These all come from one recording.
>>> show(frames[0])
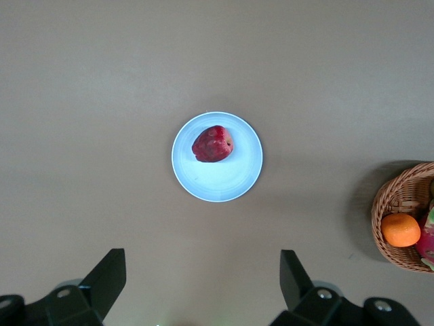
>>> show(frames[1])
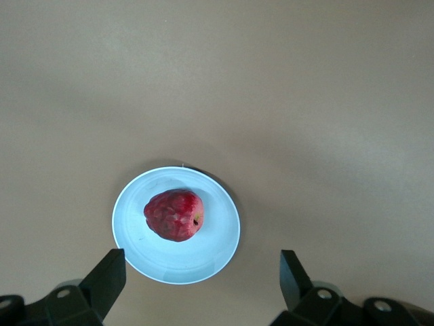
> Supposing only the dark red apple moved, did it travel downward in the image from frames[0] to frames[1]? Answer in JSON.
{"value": "yes"}
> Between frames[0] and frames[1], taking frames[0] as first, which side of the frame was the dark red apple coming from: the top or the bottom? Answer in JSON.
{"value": "the top"}
